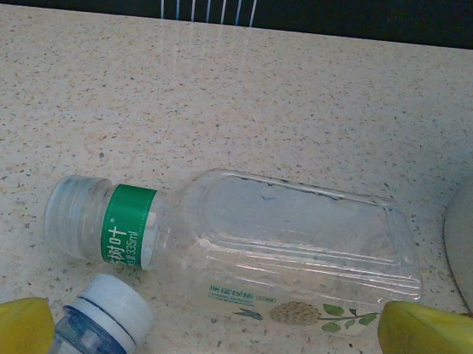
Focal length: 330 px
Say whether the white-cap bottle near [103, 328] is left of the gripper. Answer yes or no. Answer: yes
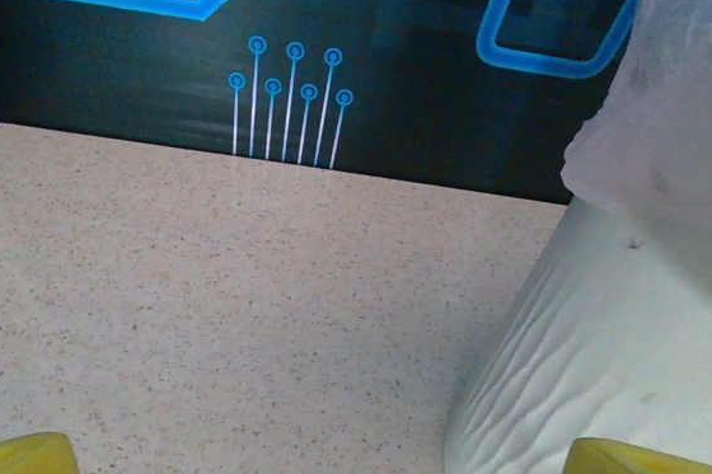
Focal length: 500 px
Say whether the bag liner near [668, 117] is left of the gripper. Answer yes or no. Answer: no
